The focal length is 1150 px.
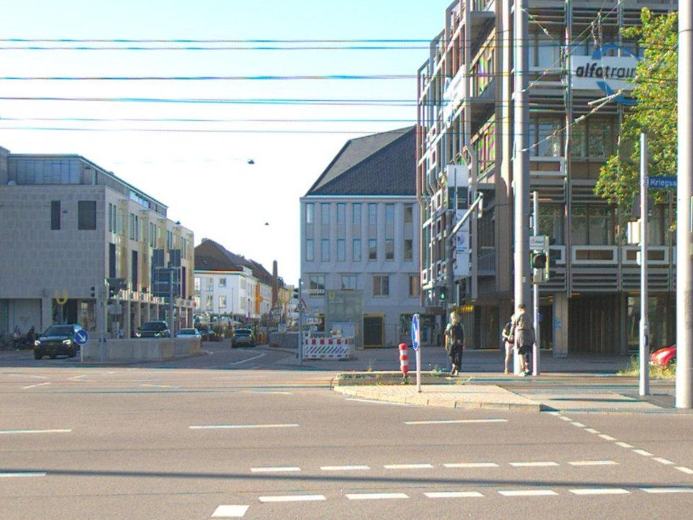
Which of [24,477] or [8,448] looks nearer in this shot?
[24,477]

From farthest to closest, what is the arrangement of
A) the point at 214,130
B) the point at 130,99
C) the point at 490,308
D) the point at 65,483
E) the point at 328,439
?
the point at 490,308, the point at 214,130, the point at 130,99, the point at 328,439, the point at 65,483

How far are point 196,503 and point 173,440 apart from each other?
14.3ft

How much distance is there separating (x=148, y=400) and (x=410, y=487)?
10.2 m

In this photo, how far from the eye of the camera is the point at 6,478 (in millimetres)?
10809

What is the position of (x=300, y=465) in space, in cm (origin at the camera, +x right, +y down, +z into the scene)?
(-46, 199, 1169)

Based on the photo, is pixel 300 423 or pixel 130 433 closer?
pixel 130 433

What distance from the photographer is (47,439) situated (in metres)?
14.1

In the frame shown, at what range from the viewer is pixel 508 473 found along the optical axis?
1120cm

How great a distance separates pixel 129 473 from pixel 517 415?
710cm

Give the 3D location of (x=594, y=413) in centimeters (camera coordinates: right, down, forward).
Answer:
(367, 216, 1686)

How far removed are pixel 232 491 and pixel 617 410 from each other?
8.91 meters

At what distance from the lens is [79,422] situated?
52.4 ft

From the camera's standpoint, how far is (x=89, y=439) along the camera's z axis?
1407cm

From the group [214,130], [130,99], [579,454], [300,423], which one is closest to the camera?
[579,454]

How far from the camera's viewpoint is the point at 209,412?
1739 cm

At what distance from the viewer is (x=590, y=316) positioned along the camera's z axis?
6499 cm

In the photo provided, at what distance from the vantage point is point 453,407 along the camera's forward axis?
17812mm

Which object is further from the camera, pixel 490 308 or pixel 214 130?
pixel 490 308

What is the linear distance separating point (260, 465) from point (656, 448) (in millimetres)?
4694

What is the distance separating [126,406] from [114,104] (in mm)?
7220

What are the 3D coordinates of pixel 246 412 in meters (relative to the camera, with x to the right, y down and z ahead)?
(-1.50, 2.18, 17.37)

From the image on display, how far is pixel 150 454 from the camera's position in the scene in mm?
12612
